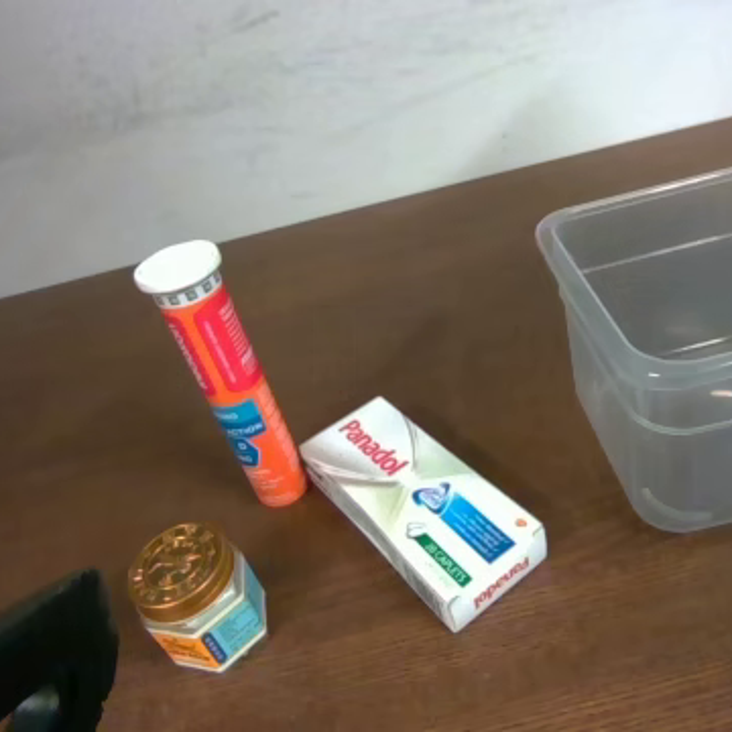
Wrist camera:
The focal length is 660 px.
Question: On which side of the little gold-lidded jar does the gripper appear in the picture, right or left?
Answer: right

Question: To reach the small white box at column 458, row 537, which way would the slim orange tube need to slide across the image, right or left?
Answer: right

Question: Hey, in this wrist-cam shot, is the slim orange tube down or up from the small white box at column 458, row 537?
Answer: up

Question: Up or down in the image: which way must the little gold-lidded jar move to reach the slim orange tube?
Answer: up

